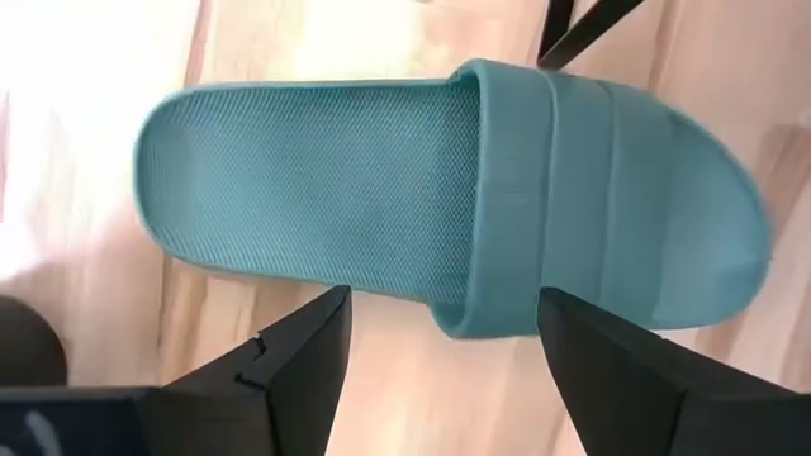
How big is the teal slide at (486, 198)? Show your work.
Actual size ≈ 26.0 cm
Edges: (142, 216), (755, 185)
Size in the image = √((755 − 142)² + (216 − 185)²) = 614 px
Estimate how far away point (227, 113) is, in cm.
17.3
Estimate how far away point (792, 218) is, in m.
0.202
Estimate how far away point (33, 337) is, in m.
0.202
